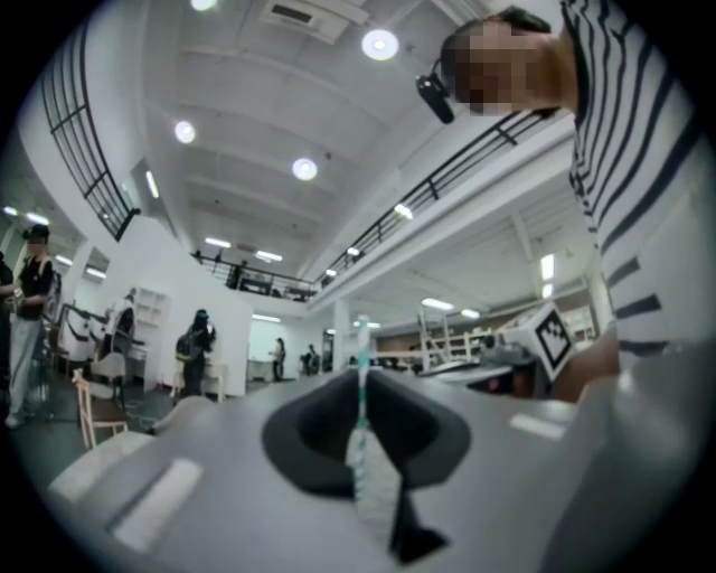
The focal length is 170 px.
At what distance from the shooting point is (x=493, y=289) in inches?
149.00

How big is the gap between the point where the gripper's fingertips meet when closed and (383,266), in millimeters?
2527

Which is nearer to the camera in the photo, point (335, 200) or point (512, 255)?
point (512, 255)

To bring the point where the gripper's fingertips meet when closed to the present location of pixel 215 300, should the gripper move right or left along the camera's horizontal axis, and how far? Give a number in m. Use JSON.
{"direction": "left", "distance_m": 3.051}

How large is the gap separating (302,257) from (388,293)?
520.1 centimetres

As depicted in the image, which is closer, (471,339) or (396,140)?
(396,140)

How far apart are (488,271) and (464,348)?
3989 millimetres

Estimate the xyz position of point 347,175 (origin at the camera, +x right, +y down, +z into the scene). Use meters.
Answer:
(-0.348, -3.336, 4.474)

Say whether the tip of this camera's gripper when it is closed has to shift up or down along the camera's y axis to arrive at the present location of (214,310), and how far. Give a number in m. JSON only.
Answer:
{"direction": "down", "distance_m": 0.437}

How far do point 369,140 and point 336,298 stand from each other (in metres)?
4.082

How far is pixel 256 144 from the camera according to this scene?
327.8cm

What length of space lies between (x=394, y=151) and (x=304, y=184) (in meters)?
2.934

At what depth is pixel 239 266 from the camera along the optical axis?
476.0 centimetres

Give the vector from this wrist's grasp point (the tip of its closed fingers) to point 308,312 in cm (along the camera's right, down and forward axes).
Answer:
(-161.0, 75.7, 504.8)

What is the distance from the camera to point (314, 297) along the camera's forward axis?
15.257ft

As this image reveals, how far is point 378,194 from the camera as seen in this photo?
152.87 inches

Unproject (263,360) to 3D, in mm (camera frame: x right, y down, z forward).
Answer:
(-3196, 2473, 4946)

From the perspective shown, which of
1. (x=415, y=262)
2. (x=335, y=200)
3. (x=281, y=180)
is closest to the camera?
(x=415, y=262)

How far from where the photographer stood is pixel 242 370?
2.898 metres

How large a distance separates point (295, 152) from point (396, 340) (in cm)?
822.5

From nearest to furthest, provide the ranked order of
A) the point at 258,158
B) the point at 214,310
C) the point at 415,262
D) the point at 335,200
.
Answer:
the point at 415,262 → the point at 214,310 → the point at 258,158 → the point at 335,200

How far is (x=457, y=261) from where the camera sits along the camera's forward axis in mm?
2679

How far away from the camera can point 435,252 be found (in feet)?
6.678

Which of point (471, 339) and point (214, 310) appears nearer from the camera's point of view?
point (214, 310)

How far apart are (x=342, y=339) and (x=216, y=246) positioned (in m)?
7.535

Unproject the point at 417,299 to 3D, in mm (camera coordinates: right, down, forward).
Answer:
(1570, 328, 4362)

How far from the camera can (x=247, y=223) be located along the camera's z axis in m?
5.818
